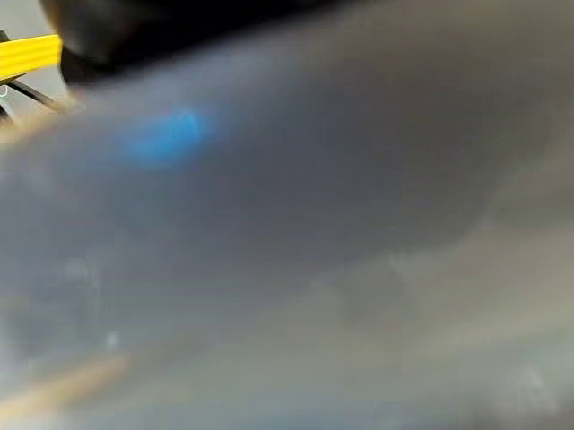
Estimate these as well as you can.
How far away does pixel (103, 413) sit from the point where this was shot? 13.6 cm
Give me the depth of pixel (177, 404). 13.5 cm
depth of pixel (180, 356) 16.2 cm
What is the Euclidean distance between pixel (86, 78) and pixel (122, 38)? 3.7 cm
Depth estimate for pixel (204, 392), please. 14.7 cm
